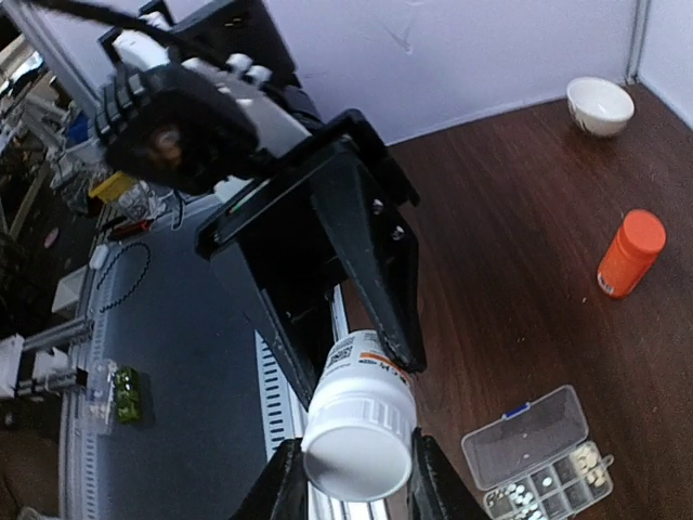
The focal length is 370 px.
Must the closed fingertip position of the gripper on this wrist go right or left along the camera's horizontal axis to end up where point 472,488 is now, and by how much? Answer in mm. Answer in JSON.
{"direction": "right", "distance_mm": 122}

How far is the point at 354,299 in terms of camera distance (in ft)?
1.55

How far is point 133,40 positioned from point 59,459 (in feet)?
2.25

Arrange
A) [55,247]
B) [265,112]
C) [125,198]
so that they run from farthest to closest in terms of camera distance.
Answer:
[55,247] → [125,198] → [265,112]

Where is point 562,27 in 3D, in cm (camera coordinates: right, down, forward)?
(39.1, -42.6, 51.2)

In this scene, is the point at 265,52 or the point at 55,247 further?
the point at 55,247

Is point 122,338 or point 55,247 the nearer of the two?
point 122,338

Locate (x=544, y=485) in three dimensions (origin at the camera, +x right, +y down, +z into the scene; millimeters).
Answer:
(196, 233, 289)

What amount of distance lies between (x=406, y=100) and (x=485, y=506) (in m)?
0.61

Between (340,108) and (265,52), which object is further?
(340,108)

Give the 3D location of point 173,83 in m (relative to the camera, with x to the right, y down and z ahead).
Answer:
(-0.047, -0.046, 0.082)

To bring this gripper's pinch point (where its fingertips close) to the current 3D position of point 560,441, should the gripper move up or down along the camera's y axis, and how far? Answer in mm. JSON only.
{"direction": "down", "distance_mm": 139}

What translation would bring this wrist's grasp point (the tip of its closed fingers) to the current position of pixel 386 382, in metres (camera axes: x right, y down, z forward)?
(0.008, -0.020, 0.006)

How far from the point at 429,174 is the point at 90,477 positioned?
0.74 metres

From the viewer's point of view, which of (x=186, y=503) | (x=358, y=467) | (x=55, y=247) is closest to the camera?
(x=358, y=467)

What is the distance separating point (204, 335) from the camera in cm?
50.4

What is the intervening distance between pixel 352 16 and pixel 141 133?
0.52m

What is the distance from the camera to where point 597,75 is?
0.60 metres

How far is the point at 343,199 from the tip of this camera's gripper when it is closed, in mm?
83

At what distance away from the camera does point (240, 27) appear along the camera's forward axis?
15.6 cm

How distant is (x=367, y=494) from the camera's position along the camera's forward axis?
8.1 centimetres

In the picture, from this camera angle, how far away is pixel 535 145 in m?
0.52

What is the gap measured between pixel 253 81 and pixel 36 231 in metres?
4.02

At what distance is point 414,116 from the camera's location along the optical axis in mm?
633

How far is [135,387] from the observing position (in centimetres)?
47.6

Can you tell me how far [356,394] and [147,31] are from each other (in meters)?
0.12

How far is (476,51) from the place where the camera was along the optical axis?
0.55 meters
